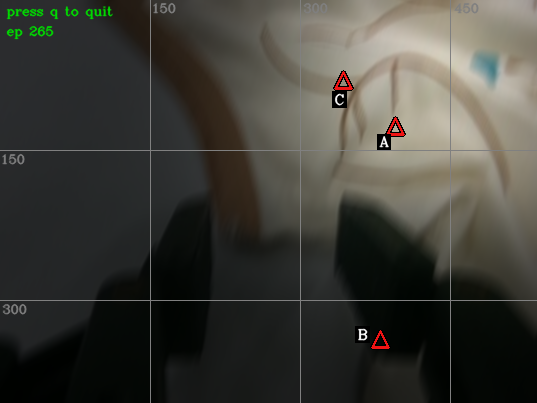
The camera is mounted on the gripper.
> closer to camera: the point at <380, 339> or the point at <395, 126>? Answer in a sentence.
The nearer one is the point at <380, 339>.
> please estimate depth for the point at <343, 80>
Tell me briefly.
Maybe 15 cm.
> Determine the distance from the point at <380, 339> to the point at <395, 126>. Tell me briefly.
Just about 10 cm.
